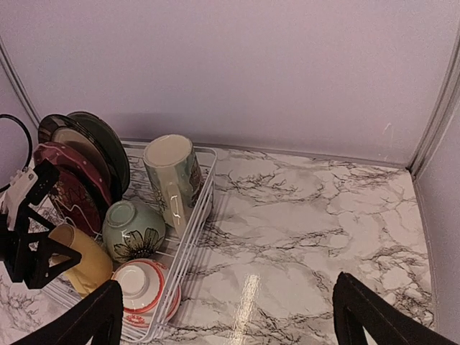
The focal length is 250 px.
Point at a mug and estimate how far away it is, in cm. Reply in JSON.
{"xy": [171, 164], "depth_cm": 32.4}
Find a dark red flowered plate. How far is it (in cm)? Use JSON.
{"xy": [61, 154], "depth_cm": 36.6}
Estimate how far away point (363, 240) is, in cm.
37.4
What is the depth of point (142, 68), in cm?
50.2
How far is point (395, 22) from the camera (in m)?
0.295
